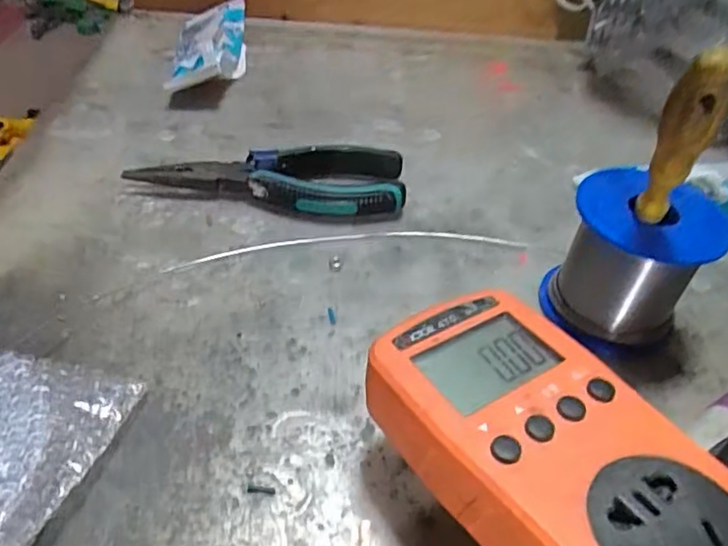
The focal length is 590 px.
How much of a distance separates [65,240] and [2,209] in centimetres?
4.9

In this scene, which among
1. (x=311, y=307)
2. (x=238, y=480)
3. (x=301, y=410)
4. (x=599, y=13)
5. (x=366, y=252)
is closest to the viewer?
(x=238, y=480)

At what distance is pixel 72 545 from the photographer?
0.643ft

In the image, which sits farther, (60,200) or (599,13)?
(599,13)

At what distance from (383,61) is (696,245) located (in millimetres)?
326

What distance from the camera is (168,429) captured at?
231 mm

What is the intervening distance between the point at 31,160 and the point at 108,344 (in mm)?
160

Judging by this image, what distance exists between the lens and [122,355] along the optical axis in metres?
0.256

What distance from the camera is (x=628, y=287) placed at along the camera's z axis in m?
0.268

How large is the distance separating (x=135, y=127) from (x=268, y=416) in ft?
0.812

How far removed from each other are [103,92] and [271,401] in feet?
0.954

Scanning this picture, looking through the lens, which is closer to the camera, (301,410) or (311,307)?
(301,410)

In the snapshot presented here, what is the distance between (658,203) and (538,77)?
0.302 metres

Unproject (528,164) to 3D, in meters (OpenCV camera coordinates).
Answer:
(0.113, -0.074, 0.404)

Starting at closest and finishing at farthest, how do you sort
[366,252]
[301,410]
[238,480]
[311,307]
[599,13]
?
[238,480]
[301,410]
[311,307]
[366,252]
[599,13]

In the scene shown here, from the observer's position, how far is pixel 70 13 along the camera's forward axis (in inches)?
81.65

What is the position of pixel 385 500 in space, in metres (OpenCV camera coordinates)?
(0.008, 0.084, 0.216)

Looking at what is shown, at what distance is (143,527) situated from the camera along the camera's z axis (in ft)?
0.663

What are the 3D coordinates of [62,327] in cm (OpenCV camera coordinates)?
(-13.5, 2.5, 26.3)

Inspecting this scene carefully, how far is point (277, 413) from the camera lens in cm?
24.1

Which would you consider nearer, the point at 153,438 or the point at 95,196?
the point at 153,438

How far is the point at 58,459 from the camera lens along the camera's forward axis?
0.650 ft

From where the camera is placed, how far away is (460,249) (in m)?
0.327
